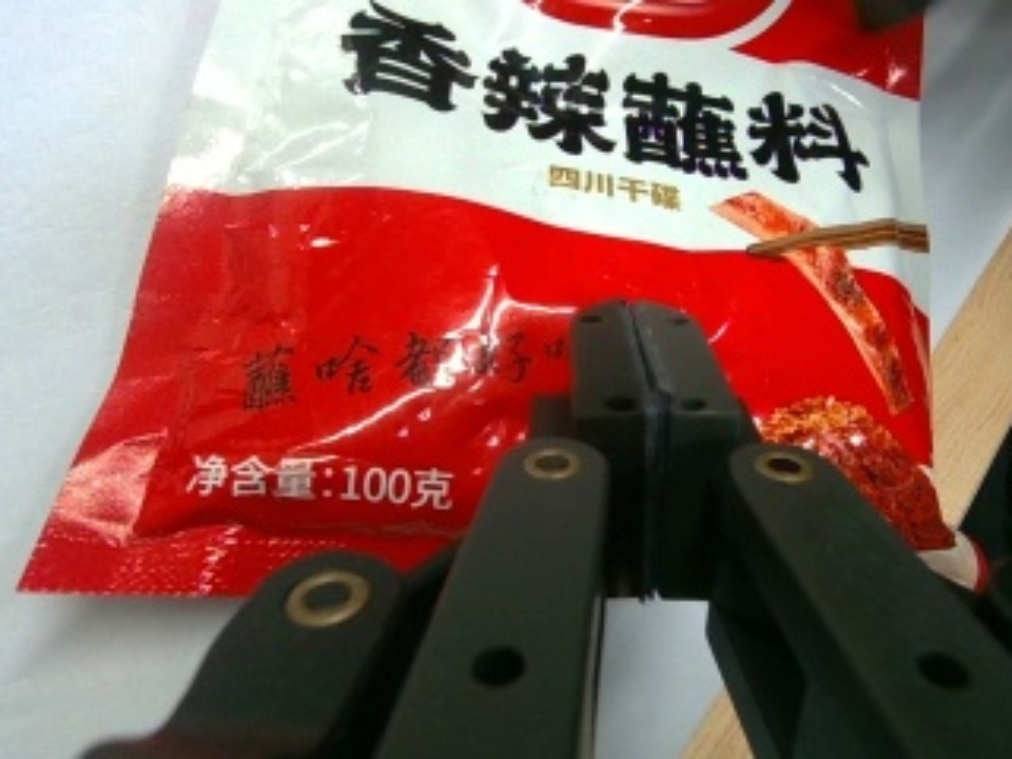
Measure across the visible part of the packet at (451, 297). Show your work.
Actual span ≈ 13.2 cm
Endpoints: (137, 297), (925, 297)
Span in the image = 925 - 137 = 788 px
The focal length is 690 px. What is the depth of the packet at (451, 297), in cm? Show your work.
Distance from the camera = focal length * actual span / span in the image = 690 * 13.2 / 788 = 11.6 cm
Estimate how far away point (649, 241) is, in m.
0.119
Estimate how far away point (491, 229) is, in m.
0.110
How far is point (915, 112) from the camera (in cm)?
15.9
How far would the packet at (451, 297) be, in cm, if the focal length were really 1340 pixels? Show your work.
Distance from the camera = focal length * actual span / span in the image = 1340 * 13.2 / 788 = 22.4 cm
